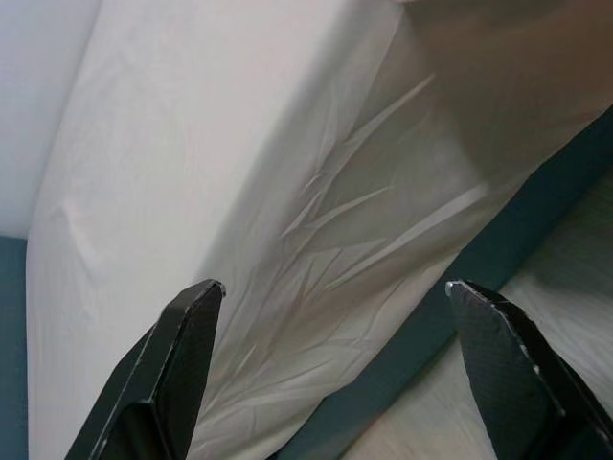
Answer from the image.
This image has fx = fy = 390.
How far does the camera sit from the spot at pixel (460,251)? 13.5 in
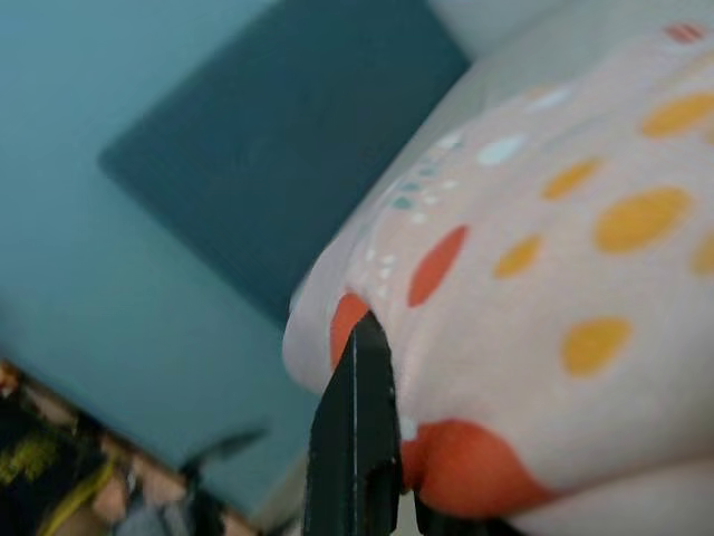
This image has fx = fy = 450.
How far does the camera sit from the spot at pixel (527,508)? 2.6 in
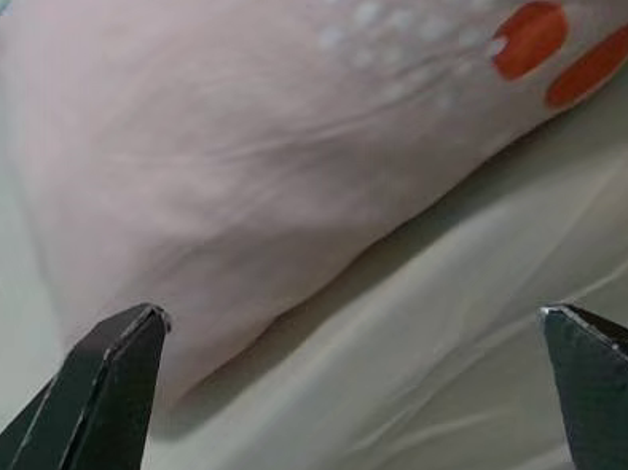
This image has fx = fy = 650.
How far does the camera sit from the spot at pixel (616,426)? 3.5 in
